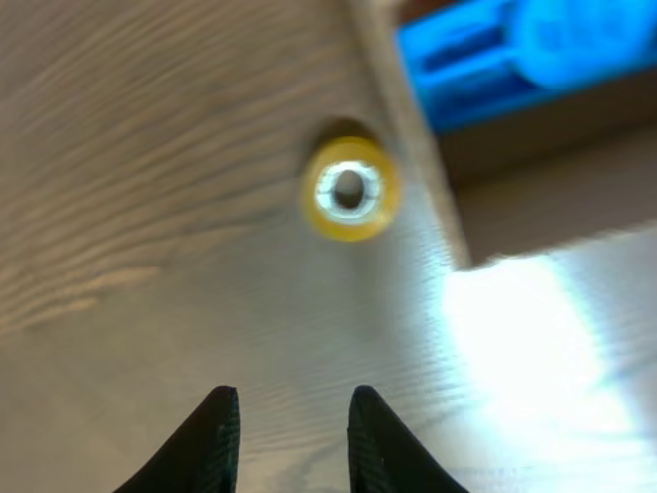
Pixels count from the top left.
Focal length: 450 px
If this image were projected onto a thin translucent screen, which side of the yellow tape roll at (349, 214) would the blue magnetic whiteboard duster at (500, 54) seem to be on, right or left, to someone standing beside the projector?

right

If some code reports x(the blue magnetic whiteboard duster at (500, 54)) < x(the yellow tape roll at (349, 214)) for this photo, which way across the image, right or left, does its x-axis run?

left

